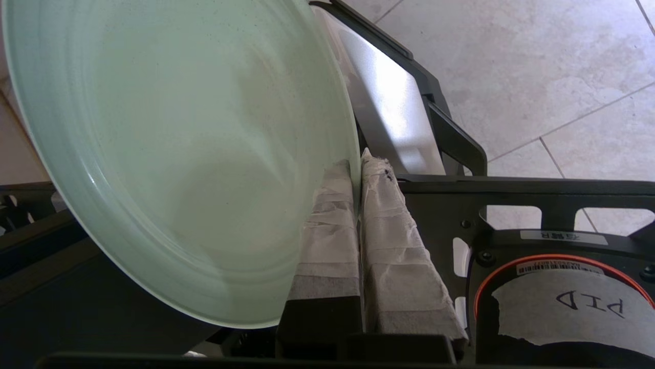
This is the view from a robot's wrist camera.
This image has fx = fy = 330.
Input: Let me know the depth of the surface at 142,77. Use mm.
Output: Roughly 185 millimeters.
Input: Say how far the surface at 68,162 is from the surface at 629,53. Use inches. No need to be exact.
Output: Roughly 27 inches.
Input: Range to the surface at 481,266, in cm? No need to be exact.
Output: Roughly 21 centimeters.
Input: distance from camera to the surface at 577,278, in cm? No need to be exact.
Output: Roughly 18 centimeters.
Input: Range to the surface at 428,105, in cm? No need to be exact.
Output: Roughly 41 centimeters.
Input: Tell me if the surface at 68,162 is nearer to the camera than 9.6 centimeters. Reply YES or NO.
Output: NO.
